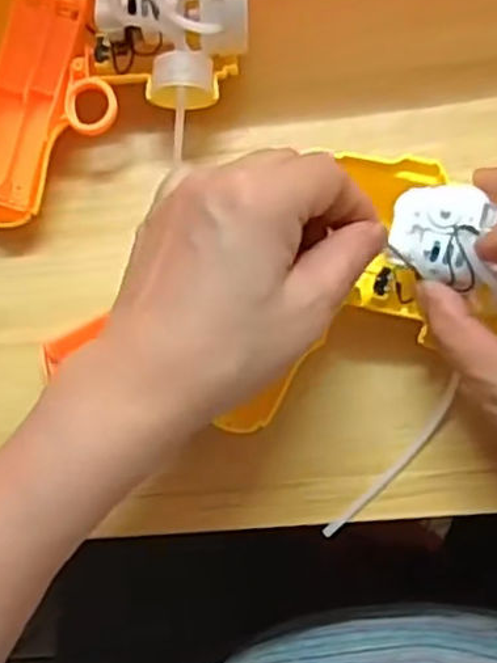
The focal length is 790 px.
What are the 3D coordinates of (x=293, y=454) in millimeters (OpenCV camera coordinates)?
(19, 56, 360)

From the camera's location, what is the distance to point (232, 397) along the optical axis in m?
0.260

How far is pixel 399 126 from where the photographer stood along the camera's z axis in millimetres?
379

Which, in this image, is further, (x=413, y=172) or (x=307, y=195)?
(x=413, y=172)

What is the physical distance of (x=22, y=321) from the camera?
0.370 metres

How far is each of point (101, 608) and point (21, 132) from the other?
13.00 inches

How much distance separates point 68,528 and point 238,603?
368 millimetres

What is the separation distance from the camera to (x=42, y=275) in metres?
0.374

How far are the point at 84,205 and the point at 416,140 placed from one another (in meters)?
0.156

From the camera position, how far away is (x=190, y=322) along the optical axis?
25.8 centimetres

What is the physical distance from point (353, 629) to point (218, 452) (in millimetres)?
129

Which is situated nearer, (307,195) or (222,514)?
(307,195)

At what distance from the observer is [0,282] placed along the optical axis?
0.371 meters

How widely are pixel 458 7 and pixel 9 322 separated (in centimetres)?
27.1

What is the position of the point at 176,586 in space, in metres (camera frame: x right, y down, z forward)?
(-0.054, 0.189, 0.568)

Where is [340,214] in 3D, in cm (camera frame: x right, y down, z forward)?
(3.3, -4.3, 30.9)

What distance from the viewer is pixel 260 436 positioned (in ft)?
1.184

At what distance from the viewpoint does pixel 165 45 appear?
0.357 meters

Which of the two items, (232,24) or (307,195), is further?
(232,24)

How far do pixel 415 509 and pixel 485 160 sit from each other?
163 millimetres

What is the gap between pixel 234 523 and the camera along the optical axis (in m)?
0.349
